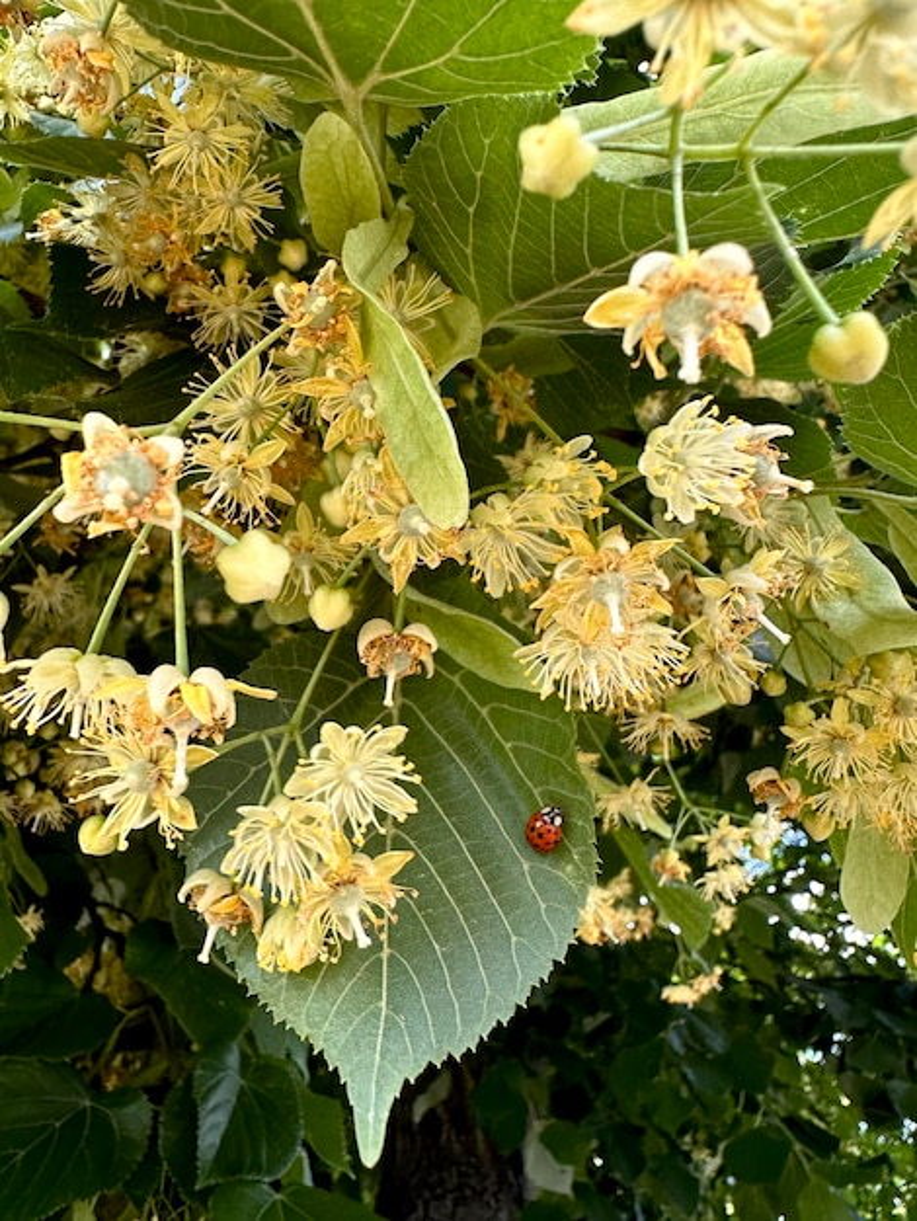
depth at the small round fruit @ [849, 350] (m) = 0.16
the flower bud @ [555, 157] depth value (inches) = 6
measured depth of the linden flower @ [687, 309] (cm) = 16
